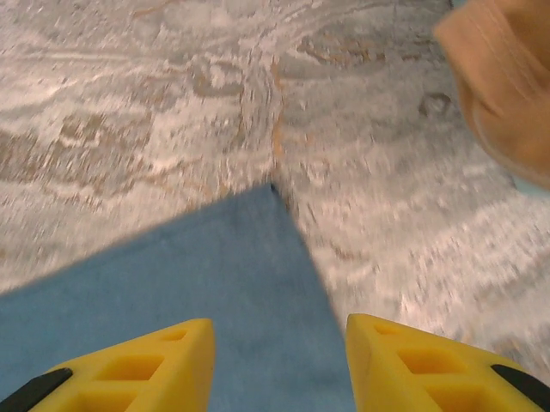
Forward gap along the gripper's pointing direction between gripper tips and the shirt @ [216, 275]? 2.7 in in the pointing direction.
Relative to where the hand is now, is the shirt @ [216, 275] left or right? Easy: left.
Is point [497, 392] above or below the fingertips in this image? In the image, point [497, 392] is below the fingertips.
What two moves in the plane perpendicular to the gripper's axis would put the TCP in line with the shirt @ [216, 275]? You'd move 1.2 in left and 1.2 in down.
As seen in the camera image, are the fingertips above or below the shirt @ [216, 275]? In the camera image, the fingertips are below the shirt @ [216, 275].
